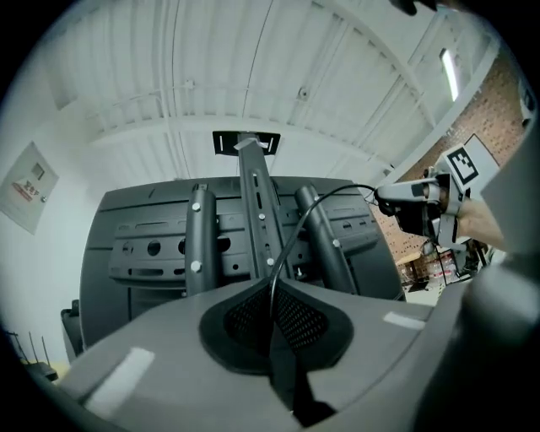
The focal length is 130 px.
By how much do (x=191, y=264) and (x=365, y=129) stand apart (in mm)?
2594

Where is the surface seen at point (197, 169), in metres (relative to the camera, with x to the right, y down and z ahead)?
(-1.057, -0.697, 1.650)

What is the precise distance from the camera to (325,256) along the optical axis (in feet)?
0.655

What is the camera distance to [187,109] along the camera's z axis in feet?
3.103

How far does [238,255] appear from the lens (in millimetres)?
212

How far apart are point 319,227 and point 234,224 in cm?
16.0

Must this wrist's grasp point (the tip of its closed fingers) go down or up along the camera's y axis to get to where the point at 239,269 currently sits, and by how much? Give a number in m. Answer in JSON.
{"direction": "down", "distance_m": 0.035}

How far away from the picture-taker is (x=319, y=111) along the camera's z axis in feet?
4.112

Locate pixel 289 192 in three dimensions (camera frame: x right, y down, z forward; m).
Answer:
(0.070, -0.082, 0.427)

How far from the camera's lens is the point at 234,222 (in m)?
0.242

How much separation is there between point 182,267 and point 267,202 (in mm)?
203

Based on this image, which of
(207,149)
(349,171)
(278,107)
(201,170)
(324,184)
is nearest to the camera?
(324,184)

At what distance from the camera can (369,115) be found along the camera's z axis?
1277 millimetres

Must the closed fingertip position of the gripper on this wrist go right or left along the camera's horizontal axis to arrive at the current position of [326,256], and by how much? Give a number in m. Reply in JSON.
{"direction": "right", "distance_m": 0.089}

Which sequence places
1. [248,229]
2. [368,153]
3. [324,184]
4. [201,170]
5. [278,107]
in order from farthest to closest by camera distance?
1. [368,153]
2. [201,170]
3. [278,107]
4. [324,184]
5. [248,229]

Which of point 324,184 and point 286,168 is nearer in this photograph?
point 324,184

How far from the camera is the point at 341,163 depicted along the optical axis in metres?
2.127

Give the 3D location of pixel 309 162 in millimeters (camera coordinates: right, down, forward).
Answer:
(678, -925, 2010)

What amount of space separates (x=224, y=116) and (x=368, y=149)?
2.498 m

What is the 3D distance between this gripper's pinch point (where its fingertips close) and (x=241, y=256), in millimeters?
117

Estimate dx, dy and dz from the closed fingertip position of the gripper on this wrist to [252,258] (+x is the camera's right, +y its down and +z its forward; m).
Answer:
(-0.036, 0.019, 0.101)

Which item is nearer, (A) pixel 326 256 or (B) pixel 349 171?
(A) pixel 326 256

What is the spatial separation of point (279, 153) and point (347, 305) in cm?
197.1

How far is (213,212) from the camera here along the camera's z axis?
207 millimetres

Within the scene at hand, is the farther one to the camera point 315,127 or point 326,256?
point 315,127

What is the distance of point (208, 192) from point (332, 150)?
225.6 cm

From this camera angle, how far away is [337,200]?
0.456 metres
